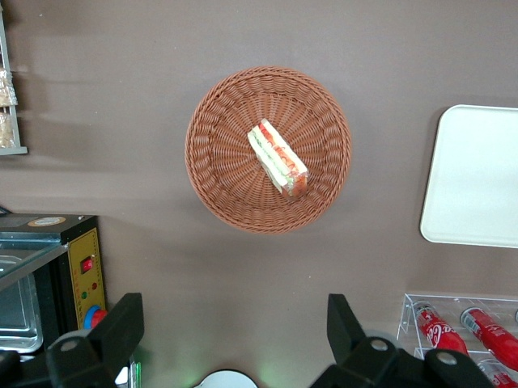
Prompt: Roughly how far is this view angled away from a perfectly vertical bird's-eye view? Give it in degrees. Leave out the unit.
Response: 12

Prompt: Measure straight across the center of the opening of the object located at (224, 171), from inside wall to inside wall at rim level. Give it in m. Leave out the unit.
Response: 0.275

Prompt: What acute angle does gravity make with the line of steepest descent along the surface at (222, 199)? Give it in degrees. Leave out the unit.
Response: 38

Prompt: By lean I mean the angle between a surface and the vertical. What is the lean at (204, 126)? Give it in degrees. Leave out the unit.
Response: 32

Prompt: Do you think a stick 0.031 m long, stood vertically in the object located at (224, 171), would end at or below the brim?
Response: Yes

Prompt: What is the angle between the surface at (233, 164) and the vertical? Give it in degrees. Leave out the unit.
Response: 87

